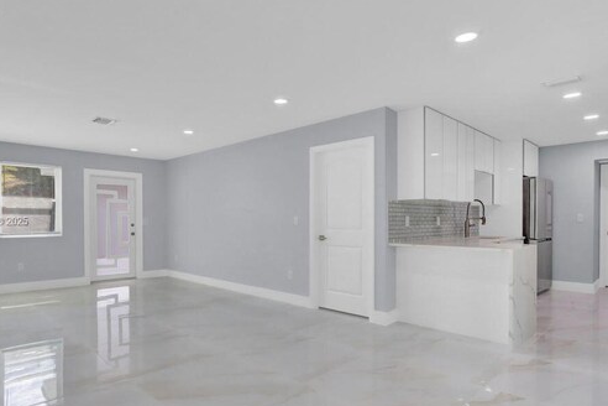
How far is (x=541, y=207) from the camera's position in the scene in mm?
6499

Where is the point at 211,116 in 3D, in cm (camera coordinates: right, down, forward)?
(-116, -107, 489)

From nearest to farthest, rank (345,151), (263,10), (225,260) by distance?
(263,10)
(345,151)
(225,260)

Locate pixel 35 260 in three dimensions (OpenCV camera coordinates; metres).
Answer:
(-4.62, 0.99, 6.34)

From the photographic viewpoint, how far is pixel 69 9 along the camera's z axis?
235 cm

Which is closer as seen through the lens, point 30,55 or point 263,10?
point 263,10

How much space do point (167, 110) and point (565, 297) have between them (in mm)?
6339

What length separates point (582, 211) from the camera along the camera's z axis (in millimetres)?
6821

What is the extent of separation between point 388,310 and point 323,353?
1.31 meters

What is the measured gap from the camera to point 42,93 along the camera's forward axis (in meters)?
3.84

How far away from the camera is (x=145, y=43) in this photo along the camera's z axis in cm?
284

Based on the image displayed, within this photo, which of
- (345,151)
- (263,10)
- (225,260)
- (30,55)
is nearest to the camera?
(263,10)

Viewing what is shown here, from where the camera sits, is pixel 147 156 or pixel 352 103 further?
pixel 147 156

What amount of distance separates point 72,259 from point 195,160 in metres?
2.89

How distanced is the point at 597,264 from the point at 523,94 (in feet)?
14.2

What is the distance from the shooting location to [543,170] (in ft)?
23.7

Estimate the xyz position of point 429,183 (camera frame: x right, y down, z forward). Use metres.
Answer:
(1.40, -0.21, 4.57)

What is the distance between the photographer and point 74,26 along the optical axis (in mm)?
2556

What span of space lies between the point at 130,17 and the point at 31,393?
8.59ft

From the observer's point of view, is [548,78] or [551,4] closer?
[551,4]

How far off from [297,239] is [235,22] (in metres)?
3.37

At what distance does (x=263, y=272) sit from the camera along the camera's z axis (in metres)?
5.95

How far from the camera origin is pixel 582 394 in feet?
9.25
